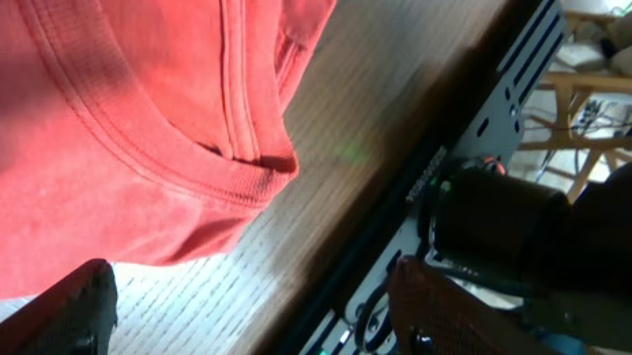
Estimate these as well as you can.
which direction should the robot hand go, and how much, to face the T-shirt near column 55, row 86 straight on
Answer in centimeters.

6.4 centimeters left, 1.9 centimeters up.

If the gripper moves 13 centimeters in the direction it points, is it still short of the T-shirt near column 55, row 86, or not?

Nope.

